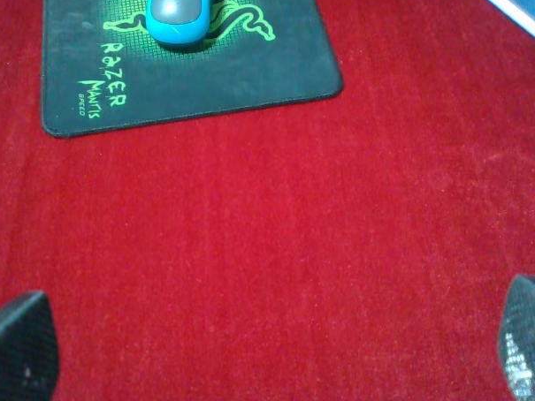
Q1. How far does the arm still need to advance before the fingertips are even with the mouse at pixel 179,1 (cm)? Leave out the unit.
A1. 37.5

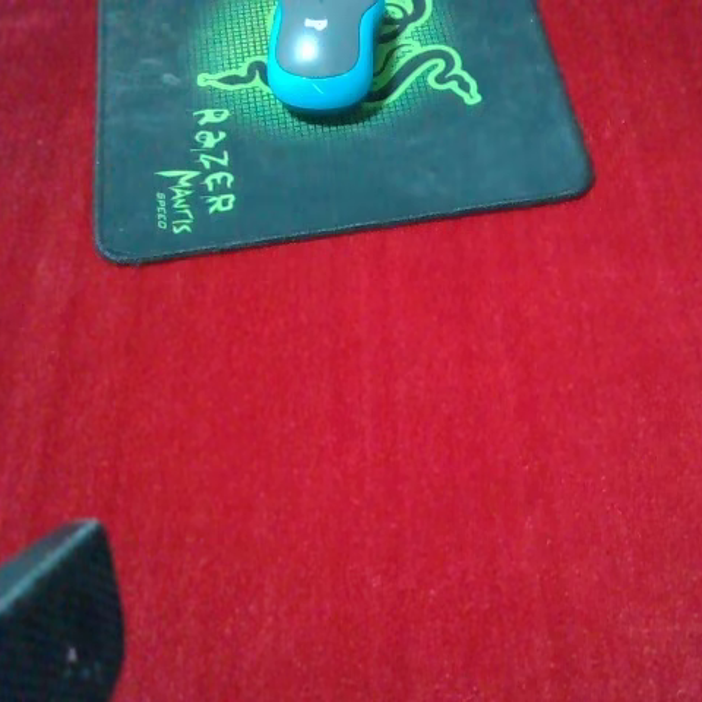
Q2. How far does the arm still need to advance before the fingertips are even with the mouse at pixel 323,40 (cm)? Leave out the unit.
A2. 37.4

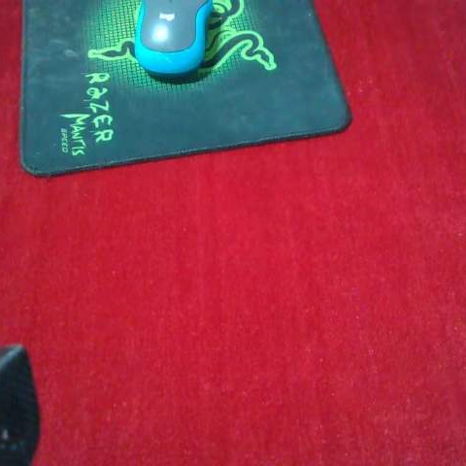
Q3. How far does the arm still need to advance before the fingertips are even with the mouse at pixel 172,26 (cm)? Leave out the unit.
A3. 37.5

